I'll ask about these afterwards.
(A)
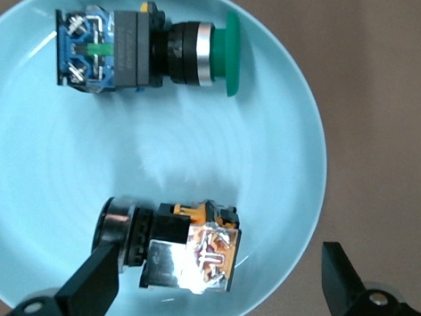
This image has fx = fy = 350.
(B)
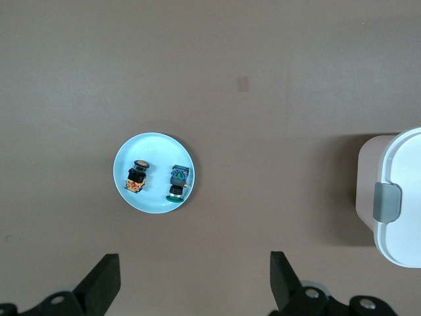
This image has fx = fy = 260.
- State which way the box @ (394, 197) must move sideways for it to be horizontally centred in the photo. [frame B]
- left
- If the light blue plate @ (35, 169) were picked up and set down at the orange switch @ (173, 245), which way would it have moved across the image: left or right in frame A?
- right
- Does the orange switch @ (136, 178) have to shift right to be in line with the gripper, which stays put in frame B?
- yes
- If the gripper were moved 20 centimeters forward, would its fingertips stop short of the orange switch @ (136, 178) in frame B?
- yes
